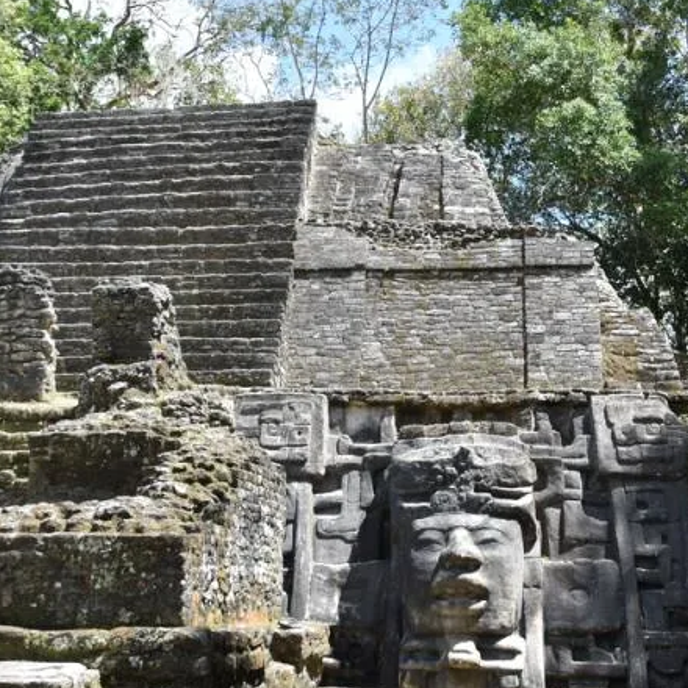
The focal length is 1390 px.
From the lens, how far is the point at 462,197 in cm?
1856

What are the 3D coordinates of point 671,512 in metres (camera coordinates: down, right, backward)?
(1.13, 2.20, -9.47)

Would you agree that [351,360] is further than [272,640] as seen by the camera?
Yes

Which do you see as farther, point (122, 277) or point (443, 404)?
point (122, 277)

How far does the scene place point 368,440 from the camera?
10.2 metres

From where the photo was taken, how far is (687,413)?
10.3 m

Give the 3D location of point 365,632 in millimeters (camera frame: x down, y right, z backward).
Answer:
(1872, 136, -9165)

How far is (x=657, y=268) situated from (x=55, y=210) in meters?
13.0

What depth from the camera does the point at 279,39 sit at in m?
31.7

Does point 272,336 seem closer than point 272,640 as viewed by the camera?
No

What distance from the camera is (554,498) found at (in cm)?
956

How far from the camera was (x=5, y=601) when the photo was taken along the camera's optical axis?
6.58 meters

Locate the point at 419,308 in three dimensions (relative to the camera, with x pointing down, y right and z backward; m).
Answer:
(-0.39, 0.84, -15.37)

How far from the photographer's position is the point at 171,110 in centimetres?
1924

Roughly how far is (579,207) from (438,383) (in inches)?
477

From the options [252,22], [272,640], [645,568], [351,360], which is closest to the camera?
[272,640]

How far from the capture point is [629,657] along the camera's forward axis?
890cm

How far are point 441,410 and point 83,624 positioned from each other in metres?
4.45

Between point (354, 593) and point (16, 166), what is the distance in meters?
11.3

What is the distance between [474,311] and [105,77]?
17786 mm

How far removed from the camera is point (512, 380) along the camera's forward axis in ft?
46.3

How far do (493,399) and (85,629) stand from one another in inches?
176

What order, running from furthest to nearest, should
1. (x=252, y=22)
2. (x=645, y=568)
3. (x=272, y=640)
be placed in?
(x=252, y=22)
(x=645, y=568)
(x=272, y=640)
